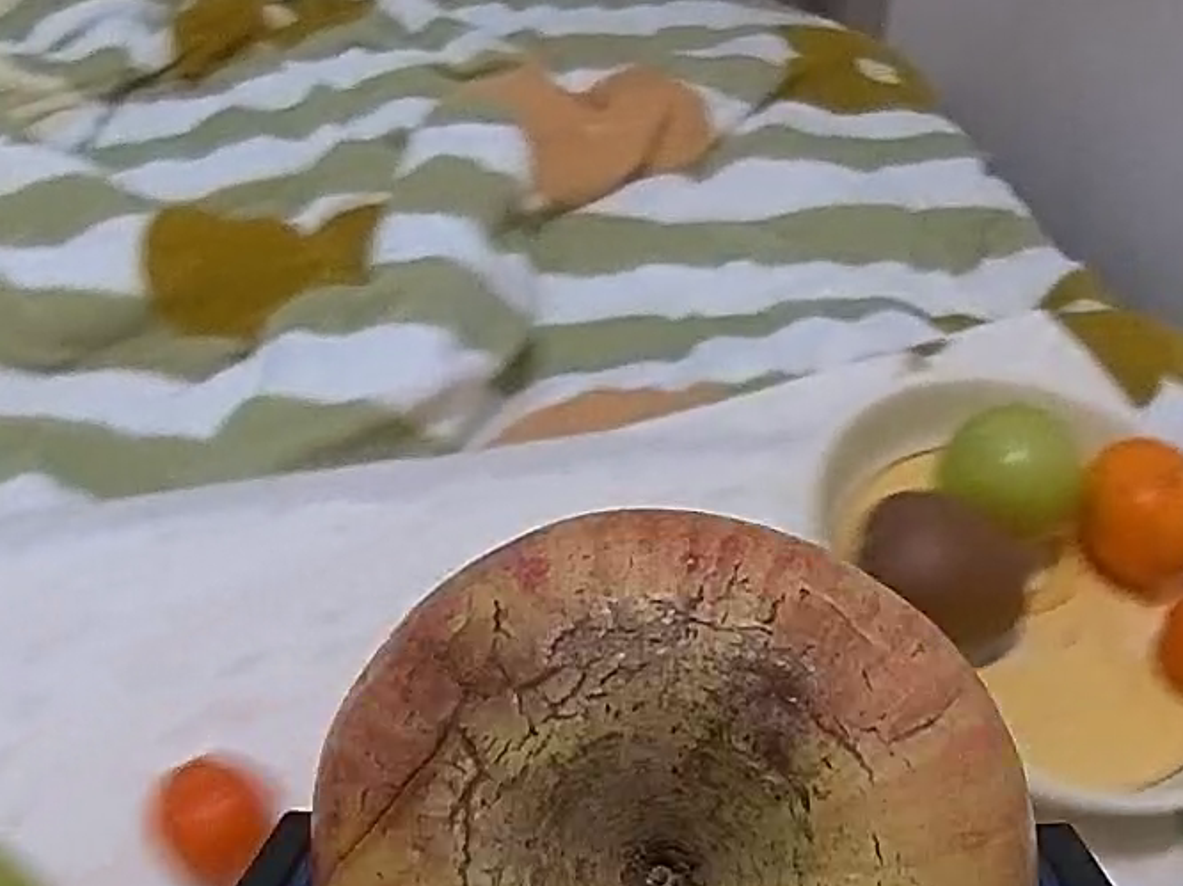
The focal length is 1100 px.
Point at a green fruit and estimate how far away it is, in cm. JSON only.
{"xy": [1020, 466], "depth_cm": 37.7}
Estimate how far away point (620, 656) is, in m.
0.090
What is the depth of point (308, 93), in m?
0.912
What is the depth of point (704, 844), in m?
0.087
